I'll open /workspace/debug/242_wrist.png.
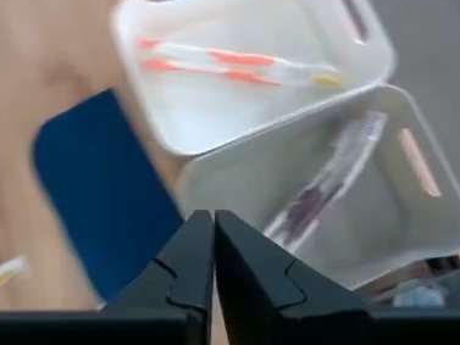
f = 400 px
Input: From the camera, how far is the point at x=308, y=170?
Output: Approx. 37.7 cm.
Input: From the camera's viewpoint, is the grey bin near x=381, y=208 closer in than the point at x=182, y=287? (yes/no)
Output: No.
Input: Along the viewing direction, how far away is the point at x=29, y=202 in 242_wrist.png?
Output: Approx. 34.0 cm.
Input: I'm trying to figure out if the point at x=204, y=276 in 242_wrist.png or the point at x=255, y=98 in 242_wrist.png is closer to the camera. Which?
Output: The point at x=204, y=276 in 242_wrist.png.
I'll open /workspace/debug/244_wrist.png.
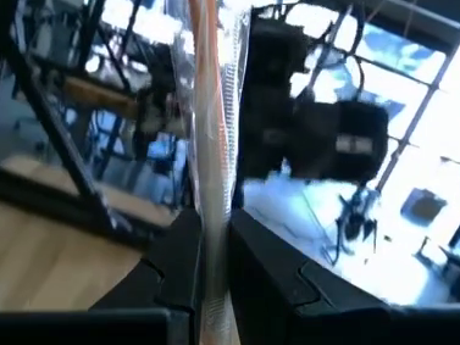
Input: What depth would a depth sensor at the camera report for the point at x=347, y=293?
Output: Approx. 6.6 cm.
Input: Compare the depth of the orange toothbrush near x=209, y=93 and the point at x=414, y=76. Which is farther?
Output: The point at x=414, y=76.
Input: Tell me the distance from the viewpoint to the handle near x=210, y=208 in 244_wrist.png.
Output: Approx. 10.1 cm.
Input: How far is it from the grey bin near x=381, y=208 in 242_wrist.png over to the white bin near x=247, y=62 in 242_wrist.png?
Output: Approx. 18.2 cm.
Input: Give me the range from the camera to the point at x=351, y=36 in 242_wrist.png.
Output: Approx. 35.4 cm.
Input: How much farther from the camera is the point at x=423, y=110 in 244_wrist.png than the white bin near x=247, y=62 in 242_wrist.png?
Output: 351.5 cm.
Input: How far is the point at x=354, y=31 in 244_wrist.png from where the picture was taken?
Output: Approx. 364.0 cm.
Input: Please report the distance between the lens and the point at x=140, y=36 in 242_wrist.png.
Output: Approx. 32.3 cm.
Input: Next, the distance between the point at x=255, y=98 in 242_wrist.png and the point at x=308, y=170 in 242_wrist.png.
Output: Approx. 8.4 cm.
